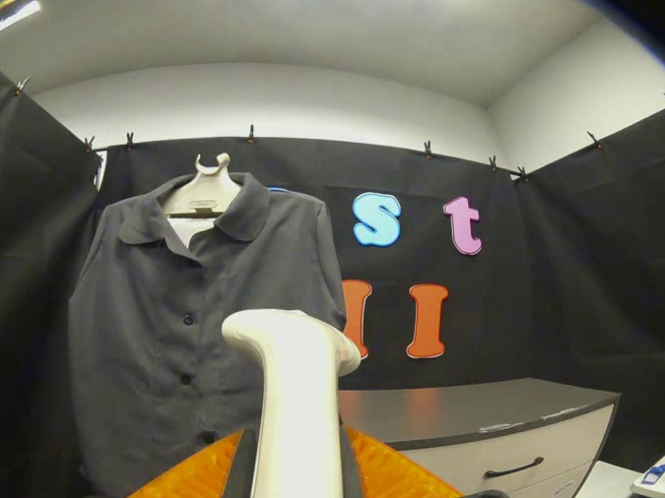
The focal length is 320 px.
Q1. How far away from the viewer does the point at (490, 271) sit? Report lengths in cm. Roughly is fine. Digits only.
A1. 128

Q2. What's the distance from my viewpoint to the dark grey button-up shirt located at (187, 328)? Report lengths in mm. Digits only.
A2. 406

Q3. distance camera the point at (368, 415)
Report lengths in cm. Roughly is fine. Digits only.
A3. 46

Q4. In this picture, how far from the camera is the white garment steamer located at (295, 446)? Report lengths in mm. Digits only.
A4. 90

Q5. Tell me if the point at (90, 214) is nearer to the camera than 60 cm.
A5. No

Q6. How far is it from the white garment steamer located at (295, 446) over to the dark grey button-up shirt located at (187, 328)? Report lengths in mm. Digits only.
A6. 372

